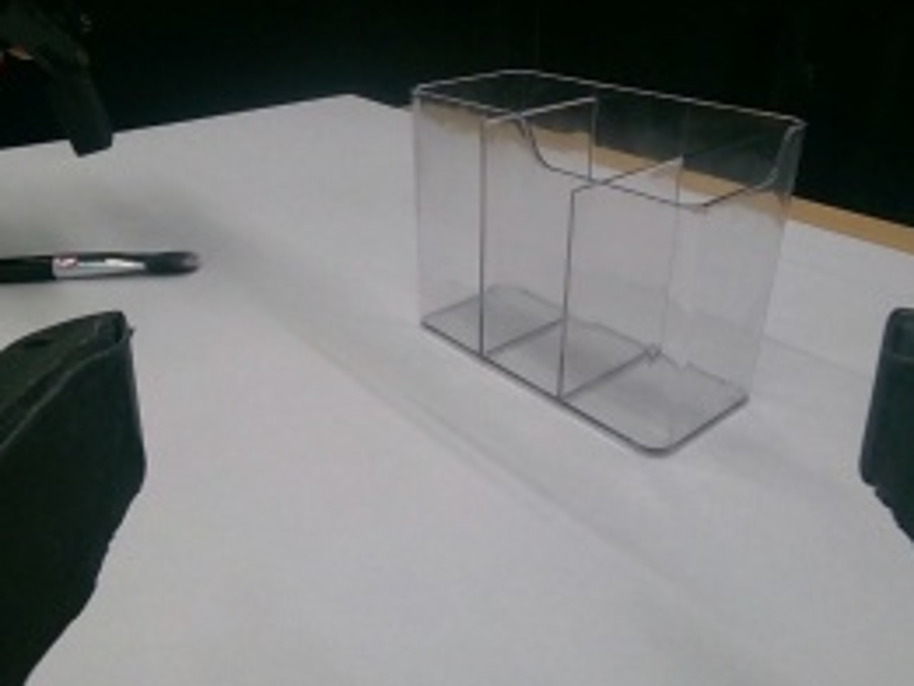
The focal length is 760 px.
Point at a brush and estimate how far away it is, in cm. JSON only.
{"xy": [50, 271], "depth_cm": 37.8}
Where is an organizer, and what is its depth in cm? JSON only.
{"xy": [607, 250], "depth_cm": 23.3}
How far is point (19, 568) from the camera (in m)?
0.066
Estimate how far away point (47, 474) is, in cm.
6.9
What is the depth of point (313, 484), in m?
0.239
